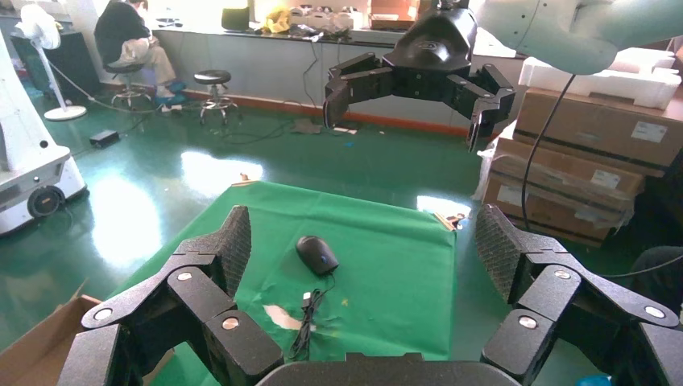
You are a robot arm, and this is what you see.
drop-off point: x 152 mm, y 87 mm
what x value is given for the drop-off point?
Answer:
152 mm
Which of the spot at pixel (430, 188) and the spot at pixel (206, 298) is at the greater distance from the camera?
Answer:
spot at pixel (430, 188)
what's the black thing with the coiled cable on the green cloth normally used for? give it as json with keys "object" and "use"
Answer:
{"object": "computer mouse", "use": "moving the pointer and clicking on a computer"}
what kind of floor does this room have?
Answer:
it's a shiny green floor that reflects the light.
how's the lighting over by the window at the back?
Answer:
very bright, washed out
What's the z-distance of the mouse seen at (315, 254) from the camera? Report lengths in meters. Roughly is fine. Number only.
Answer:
0.7
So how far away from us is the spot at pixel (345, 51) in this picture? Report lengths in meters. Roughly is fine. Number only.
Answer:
2.8
